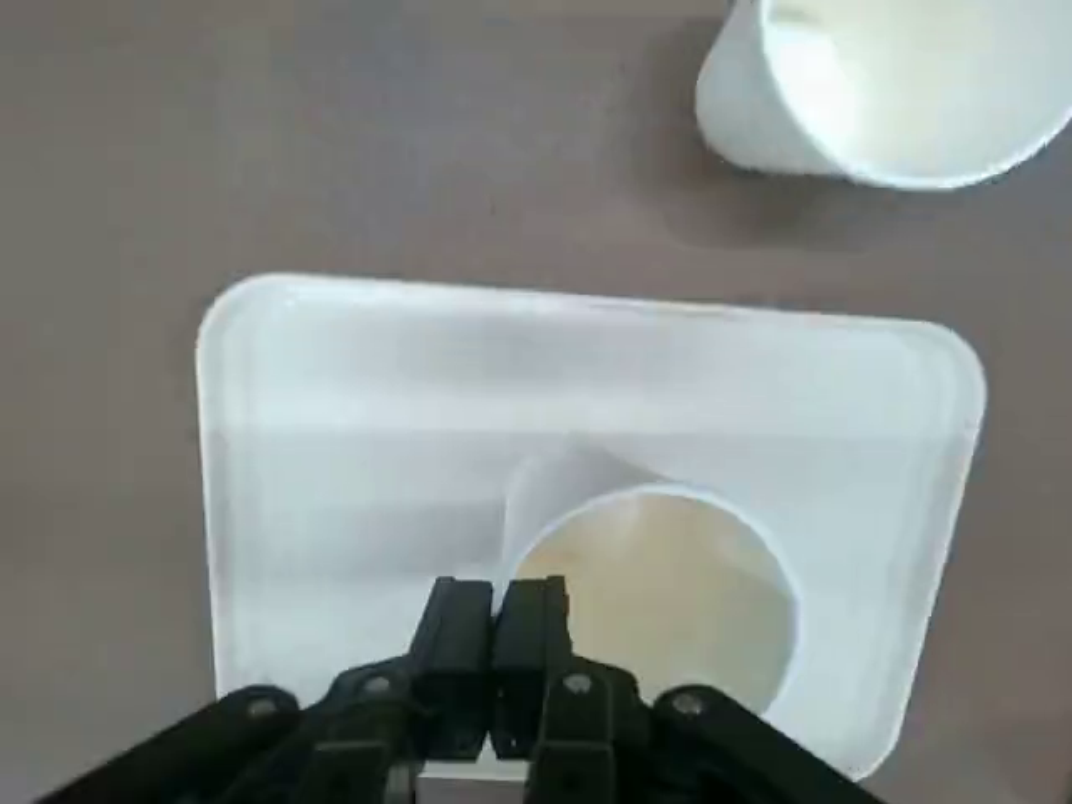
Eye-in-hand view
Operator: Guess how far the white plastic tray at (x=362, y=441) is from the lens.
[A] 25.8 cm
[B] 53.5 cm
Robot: A
